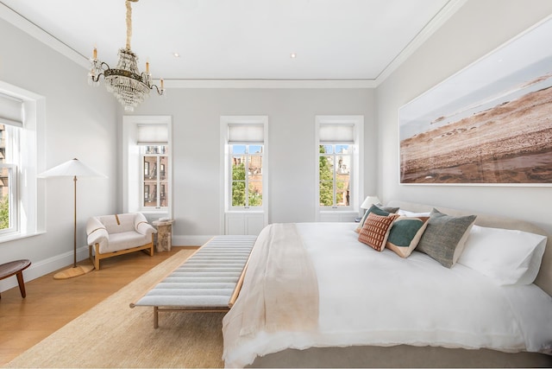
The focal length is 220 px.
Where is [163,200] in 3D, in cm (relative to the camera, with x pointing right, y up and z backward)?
(-228, -31, -437)

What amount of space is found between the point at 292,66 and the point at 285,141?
49.4 inches

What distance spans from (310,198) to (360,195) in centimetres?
95

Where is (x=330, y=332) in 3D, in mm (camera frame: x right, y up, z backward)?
(295, -795, -1165)

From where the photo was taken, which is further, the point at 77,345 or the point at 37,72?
the point at 37,72

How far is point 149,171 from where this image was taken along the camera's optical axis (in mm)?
4395

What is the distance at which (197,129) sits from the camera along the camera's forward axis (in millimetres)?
4117

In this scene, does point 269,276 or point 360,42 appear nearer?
point 269,276

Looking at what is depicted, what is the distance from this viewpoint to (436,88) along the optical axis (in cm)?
245

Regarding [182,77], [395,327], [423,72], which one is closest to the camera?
[395,327]

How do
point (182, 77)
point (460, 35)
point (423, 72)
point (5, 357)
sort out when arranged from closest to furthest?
point (5, 357) < point (460, 35) < point (423, 72) < point (182, 77)

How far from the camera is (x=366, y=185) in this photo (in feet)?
13.4

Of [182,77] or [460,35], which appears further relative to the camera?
[182,77]

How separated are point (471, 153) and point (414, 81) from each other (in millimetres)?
1419

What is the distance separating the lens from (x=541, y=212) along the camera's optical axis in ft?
5.06

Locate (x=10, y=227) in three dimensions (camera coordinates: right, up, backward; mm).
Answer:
(-3320, -540, -2705)

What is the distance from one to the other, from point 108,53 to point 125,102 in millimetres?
2046

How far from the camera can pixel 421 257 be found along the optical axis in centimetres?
170

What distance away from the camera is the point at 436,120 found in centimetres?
244

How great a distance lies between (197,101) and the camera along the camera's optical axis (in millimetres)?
4098

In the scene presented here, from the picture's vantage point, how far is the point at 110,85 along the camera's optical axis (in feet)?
6.14

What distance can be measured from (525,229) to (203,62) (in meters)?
4.18

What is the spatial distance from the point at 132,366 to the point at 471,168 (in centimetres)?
317
